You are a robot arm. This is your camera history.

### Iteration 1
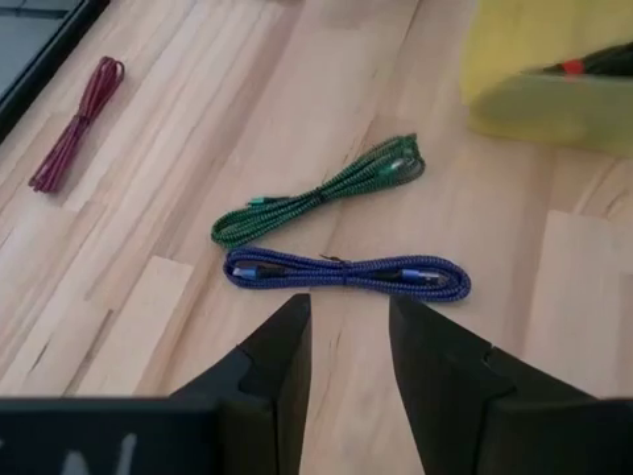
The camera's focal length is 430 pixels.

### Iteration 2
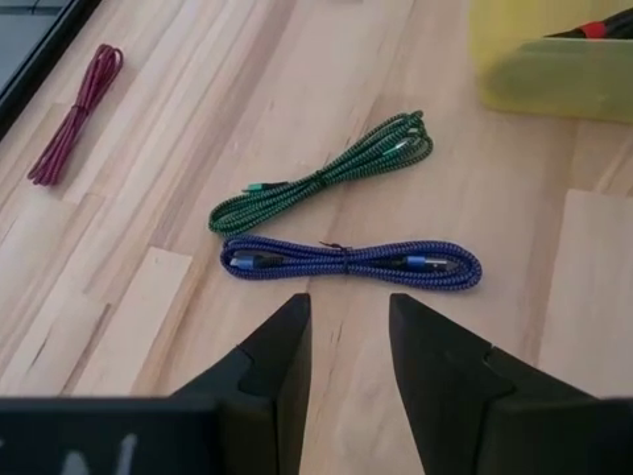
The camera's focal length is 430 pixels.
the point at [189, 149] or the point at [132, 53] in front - The point at [189, 149].

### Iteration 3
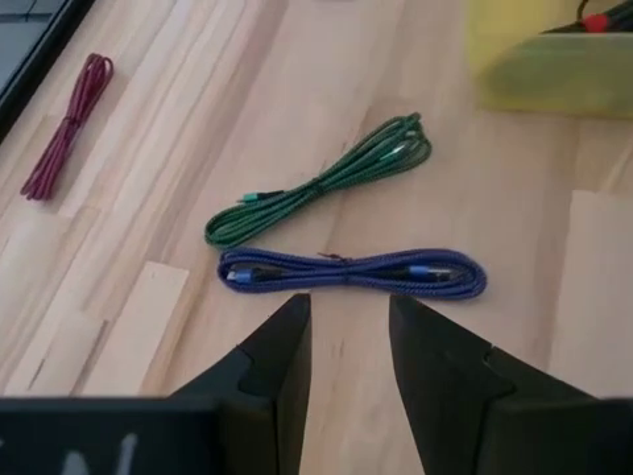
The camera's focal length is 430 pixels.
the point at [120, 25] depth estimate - 48 cm.
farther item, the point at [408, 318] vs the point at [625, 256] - The point at [625, 256].

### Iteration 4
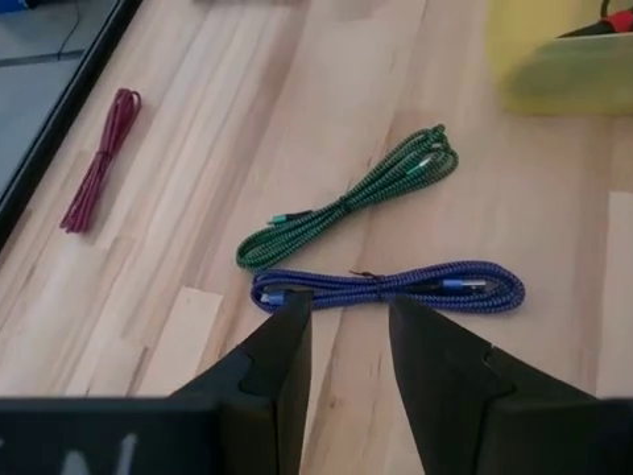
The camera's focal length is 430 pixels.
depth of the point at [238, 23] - 46 cm.
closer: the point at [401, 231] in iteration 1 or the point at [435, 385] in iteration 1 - The point at [435, 385] in iteration 1.
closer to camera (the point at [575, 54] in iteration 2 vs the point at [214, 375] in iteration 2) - The point at [214, 375] in iteration 2.
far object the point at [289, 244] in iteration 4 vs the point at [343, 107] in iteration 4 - The point at [343, 107] in iteration 4.
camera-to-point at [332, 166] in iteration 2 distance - 30 cm.
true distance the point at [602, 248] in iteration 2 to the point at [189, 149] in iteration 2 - 31 cm.
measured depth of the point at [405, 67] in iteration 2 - 34 cm.
